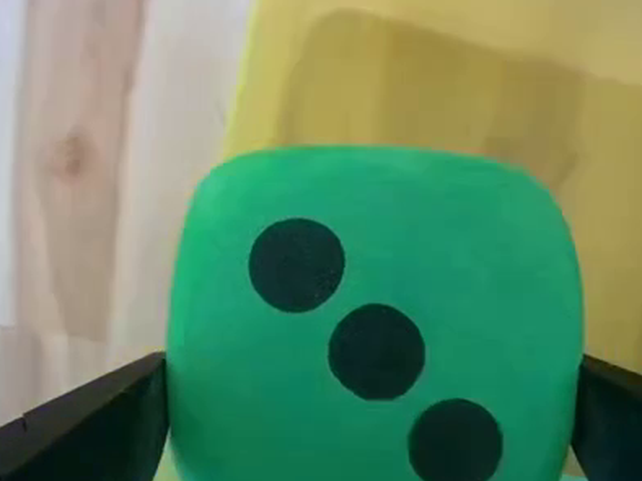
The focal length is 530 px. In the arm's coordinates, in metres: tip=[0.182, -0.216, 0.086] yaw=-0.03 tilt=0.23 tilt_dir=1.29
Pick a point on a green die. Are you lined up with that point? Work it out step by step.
Green die: at (372, 348)
Where the gripper would land: (367, 370)
Offset right in the picture ~ -0.001 m
Offset up in the picture ~ 0.008 m
Picture right, in the arm's axes = (cos(yaw), sin(yaw)) = (cos(-0.03), sin(-0.03)) = (1.000, -0.030)
Picture up, in the arm's axes = (-sin(yaw), cos(yaw)) = (0.030, 1.000)
Move = offset right * picture right + offset up * picture up = -0.001 * (1.000, -0.030) + 0.008 * (0.030, 1.000) = (-0.001, 0.008) m
Goal = tip + move = (0.182, -0.216) + (-0.001, 0.008) = (0.181, -0.208) m
Length of the move = sqrt((-0.001)**2 + 0.008**2) = 0.008 m
Lined up (within 0.02 m)? 0.008 < 0.02, so yes
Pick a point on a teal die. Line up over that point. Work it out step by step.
Teal die: at (315, 445)
Where the gripper would land: (367, 370)
Offset right in the picture ~ -0.012 m
Offset up in the picture ~ -0.009 m
Picture right, in the arm's axes = (cos(yaw), sin(yaw)) = (cos(-0.03), sin(-0.03)) = (1.000, -0.030)
Picture up, in the arm's axes = (-sin(yaw), cos(yaw)) = (0.030, 1.000)
Move = offset right * picture right + offset up * picture up = -0.012 * (1.000, -0.030) + (-0.009) * (0.030, 1.000) = (-0.012, -0.009) m
Goal = tip + move = (0.182, -0.216) + (-0.012, -0.009) = (0.170, -0.225) m
Length of the move = sqrt((-0.012)**2 + (-0.009)**2) = 0.015 m
Lined up already (within 0.02 m)? 0.015 < 0.02, so yes
